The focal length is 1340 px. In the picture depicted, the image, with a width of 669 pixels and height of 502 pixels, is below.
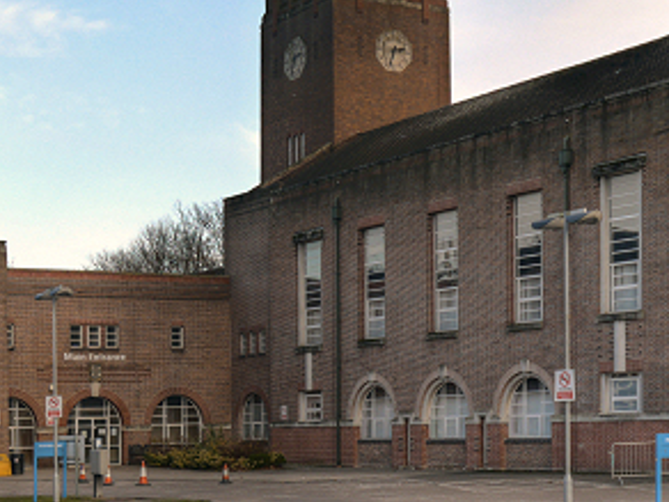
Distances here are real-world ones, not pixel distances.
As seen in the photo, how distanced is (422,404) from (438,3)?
24.7 m

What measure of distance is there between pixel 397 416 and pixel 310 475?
5.93 meters

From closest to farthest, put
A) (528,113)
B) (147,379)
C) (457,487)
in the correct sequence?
(457,487), (528,113), (147,379)

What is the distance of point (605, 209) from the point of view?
1609 inches

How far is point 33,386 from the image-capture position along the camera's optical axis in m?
53.2

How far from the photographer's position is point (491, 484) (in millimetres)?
36462

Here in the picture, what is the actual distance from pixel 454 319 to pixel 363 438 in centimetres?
704

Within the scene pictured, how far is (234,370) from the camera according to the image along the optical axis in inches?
2284

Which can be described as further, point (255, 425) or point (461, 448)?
point (255, 425)

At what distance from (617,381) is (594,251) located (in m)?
4.11

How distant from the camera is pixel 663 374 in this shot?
38.4 meters

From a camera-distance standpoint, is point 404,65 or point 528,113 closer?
point 528,113

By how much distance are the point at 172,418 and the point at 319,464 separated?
25.3 feet

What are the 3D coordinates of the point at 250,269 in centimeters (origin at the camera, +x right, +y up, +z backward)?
(-365, -80, -5829)

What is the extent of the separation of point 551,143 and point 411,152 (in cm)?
740

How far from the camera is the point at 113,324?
55049 millimetres

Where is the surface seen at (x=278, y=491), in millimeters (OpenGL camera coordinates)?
(-1480, -6347, -35012)

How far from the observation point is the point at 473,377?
149 feet

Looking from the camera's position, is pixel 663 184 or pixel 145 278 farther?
pixel 145 278

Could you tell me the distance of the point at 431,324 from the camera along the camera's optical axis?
157 ft

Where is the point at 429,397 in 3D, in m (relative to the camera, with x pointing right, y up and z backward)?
(3.40, -5.25, -47.82)

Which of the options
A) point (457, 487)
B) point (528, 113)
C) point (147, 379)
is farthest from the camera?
point (147, 379)

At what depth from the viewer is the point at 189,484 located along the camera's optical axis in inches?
1562
